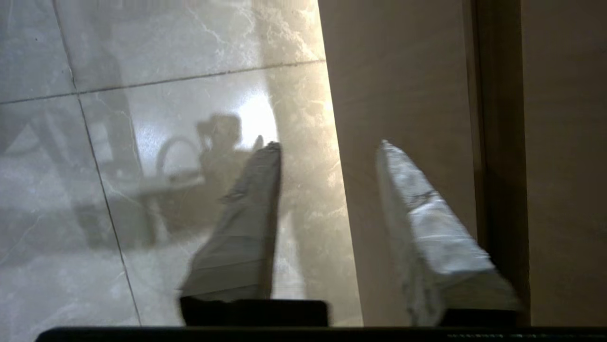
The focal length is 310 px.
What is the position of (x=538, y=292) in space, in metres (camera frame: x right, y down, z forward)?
(0.105, 0.054, 0.136)

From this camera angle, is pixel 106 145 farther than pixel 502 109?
Yes

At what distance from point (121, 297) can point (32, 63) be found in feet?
1.533

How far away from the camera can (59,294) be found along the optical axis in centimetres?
60.0

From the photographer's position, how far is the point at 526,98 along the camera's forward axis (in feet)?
0.405

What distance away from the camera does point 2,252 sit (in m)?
0.570

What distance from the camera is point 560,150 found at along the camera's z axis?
0.369 ft

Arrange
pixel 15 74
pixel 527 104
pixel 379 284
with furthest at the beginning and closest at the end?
pixel 15 74
pixel 379 284
pixel 527 104

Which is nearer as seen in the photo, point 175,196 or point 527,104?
point 527,104

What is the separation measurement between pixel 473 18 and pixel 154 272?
26.63 inches

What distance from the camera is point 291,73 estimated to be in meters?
0.609

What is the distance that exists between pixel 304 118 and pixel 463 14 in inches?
19.21

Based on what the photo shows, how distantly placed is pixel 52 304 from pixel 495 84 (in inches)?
31.87

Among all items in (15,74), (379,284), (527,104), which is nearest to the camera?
(527,104)

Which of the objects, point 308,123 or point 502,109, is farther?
point 308,123

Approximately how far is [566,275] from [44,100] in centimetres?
73.0

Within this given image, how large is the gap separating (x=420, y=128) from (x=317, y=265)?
1.747 ft

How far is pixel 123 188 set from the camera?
1.920 feet

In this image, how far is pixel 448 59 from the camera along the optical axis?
162 mm

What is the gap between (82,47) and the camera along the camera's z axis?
0.538 m

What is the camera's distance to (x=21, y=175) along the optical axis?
55.4 cm

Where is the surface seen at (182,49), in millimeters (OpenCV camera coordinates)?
(-230, -231, 567)

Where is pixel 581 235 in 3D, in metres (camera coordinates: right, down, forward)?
(0.101, 0.023, 0.110)
